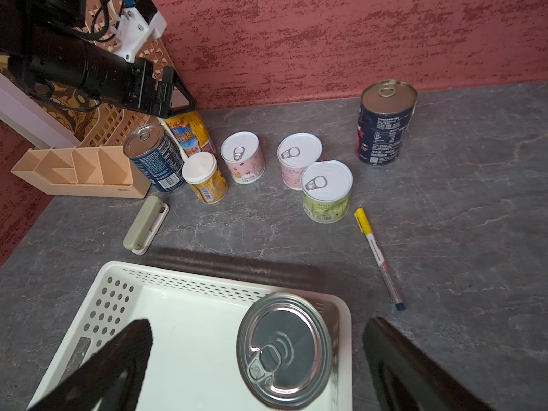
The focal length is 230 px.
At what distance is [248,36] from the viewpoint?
491 millimetres

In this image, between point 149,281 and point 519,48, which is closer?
point 149,281

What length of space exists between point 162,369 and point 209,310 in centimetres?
9.4

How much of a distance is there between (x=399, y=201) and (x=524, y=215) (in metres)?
0.147

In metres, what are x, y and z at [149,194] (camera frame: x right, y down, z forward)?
(-0.282, -0.025, 0.497)

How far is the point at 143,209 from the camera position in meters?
0.421

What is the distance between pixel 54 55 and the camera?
22.5 cm

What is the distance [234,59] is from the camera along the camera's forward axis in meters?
0.537

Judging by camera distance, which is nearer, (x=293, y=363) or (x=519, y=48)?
(x=293, y=363)

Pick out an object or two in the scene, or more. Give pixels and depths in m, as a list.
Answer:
- yellow pen (377, 254): 0.339 m

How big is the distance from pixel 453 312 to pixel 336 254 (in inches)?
5.70

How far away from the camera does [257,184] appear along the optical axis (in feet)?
1.494

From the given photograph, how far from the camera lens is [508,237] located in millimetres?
333

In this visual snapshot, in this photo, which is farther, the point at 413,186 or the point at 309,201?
the point at 413,186

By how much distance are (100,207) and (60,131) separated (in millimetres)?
180

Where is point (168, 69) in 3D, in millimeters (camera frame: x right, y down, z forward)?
(-150, -179, 311)

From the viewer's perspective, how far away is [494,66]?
1.576 ft

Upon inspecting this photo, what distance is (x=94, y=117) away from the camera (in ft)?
1.768
